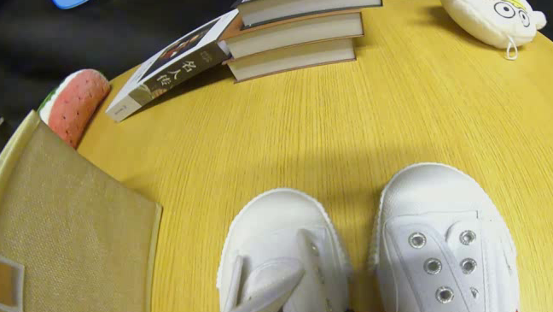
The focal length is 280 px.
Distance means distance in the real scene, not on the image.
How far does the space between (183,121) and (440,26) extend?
0.414 metres

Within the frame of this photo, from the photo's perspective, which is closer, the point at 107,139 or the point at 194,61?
the point at 194,61

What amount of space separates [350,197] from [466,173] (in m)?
0.098

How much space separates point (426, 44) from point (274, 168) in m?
0.280

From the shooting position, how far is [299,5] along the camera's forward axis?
28.1 centimetres

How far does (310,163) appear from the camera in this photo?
9.75 inches

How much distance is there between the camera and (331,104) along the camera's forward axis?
288mm

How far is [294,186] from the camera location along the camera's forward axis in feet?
0.781

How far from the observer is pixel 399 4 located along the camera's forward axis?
1.408 ft

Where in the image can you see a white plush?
(490, 7)

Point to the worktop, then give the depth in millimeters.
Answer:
(383,118), 251 millimeters

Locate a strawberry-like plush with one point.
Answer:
(76, 105)

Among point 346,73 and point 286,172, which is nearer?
point 286,172

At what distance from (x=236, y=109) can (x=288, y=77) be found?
8.0cm

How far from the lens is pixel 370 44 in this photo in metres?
0.345

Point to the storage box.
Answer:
(67, 272)

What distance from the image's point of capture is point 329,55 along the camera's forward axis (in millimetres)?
328

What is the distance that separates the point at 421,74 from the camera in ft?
0.902

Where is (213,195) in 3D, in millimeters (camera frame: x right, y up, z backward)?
(-62, -42, -268)

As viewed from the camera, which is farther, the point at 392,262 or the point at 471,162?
the point at 471,162

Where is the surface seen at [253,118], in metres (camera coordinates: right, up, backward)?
(-0.027, 0.050, -0.320)
